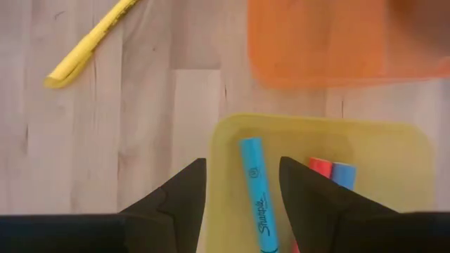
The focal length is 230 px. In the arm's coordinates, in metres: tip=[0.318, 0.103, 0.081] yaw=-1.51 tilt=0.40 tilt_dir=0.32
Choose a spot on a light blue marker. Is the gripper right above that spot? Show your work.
Light blue marker: at (254, 191)
Going straight down, the gripper lands at: (246, 155)
Error right in the image: about 0.006 m
Error up in the image: about -0.027 m
Image right, in the arm's axes = (cos(yaw), sin(yaw)) = (cos(-1.51), sin(-1.51)) = (0.061, -0.998)
Image up, in the arm's axes = (-sin(yaw), cos(yaw)) = (0.998, 0.061)
Move = error right * image right + error up * image up = 0.006 * (0.061, -0.998) + (-0.027) * (0.998, 0.061) = (-0.027, -0.008) m
Target = tip + move = (0.318, 0.103) + (-0.027, -0.008) = (0.291, 0.095) m
Length of the move = sqrt((-0.027)^2 + (-0.008)^2) = 0.028 m
Lined up (within 0.02 m)? 0.028 >= 0.02, so no
